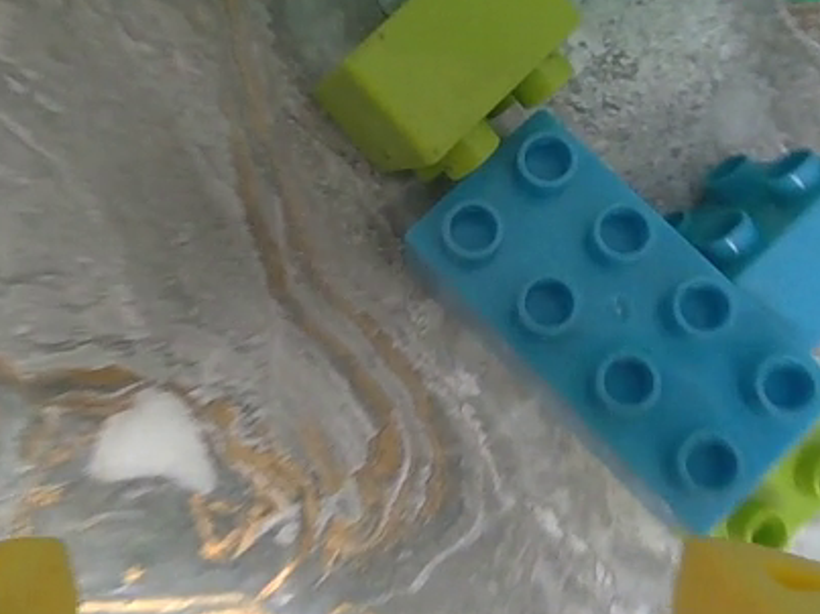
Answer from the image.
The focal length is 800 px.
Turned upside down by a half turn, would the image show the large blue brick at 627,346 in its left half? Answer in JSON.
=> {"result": "yes"}
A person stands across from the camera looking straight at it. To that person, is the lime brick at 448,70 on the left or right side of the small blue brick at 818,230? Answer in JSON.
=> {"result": "right"}
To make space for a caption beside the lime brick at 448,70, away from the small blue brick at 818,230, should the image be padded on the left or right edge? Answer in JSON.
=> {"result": "left"}
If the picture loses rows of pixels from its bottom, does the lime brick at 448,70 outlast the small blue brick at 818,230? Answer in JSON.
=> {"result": "yes"}
